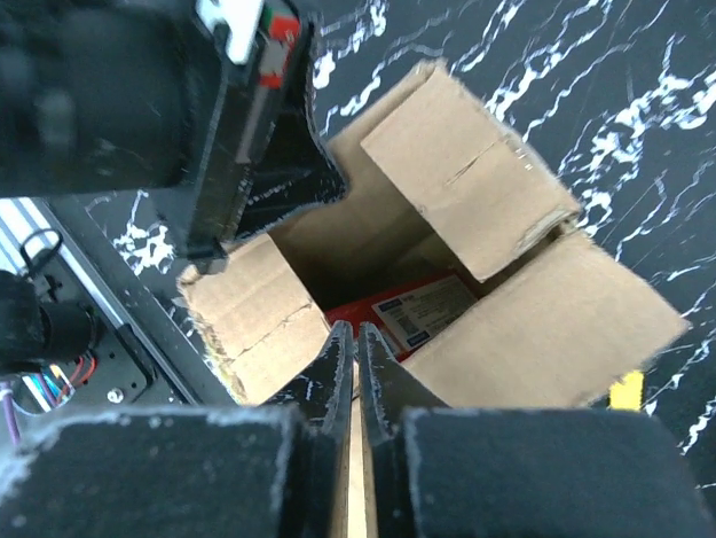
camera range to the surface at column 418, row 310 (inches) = 12.0
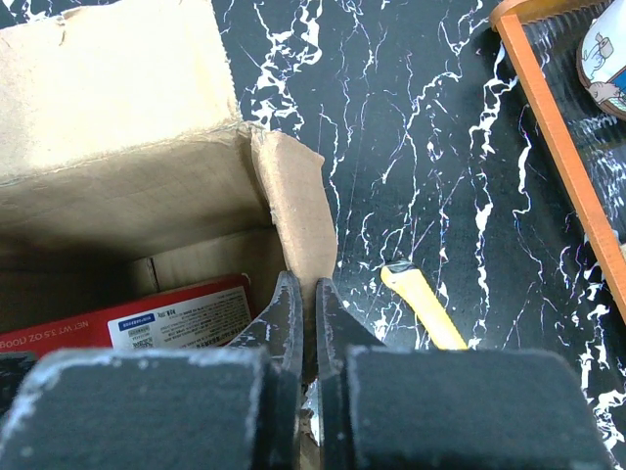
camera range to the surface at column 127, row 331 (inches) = 8.3
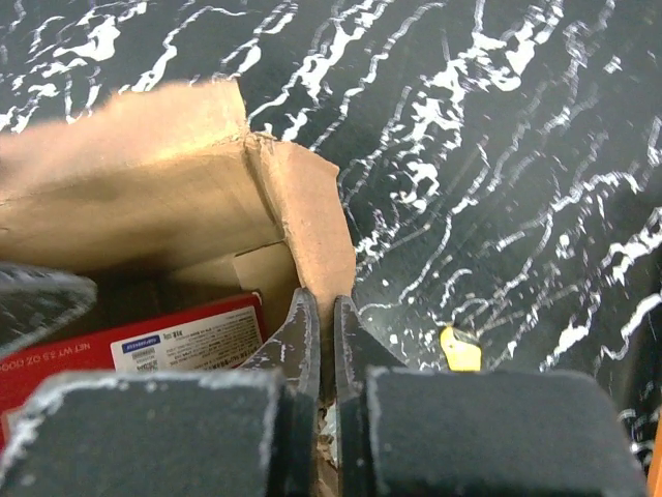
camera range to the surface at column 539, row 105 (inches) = 14.0
